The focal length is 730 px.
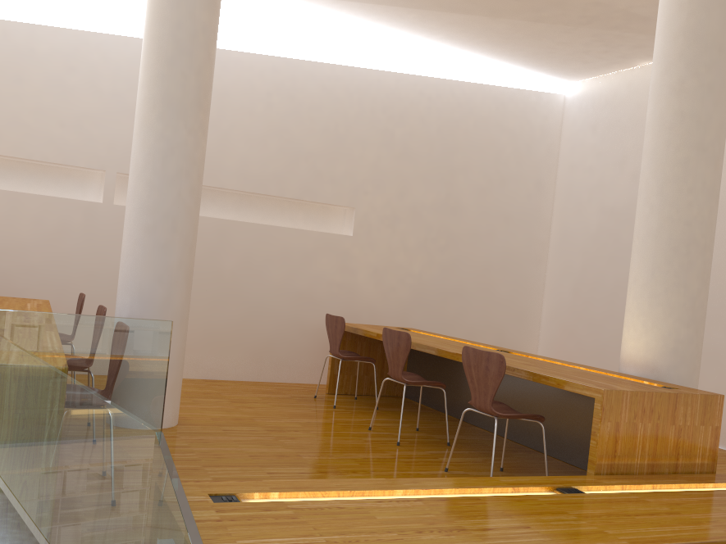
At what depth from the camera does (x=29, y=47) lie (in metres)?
5.53

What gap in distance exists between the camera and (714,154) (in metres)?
4.06

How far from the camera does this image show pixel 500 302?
740 centimetres

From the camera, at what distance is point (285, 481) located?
8.48 feet

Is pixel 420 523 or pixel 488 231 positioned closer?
pixel 420 523

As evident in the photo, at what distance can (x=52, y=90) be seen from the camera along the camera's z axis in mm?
5607

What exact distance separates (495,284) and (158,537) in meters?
5.69

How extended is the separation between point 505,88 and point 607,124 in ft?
3.44

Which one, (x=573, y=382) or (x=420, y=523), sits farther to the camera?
(x=573, y=382)

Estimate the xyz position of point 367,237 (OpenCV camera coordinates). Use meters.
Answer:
(0.04, -0.32, 6.76)

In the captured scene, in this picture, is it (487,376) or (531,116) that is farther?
(531,116)

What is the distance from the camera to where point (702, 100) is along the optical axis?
404 centimetres

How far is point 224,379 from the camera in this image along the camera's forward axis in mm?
6240

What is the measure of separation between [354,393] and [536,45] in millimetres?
3447

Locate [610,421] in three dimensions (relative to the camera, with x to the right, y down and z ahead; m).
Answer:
(1.11, 0.67, 3.27)

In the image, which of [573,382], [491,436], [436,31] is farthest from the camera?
[436,31]

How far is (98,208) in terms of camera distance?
18.9ft

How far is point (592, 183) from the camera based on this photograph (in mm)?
7139

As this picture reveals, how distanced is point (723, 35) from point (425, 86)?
3250mm

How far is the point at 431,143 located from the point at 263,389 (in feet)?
9.34

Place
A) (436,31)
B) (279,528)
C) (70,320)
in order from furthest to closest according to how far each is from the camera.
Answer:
(436,31) → (70,320) → (279,528)

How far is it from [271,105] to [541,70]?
277cm

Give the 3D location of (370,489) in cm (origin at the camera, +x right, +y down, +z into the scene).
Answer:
(3, 78, 260)
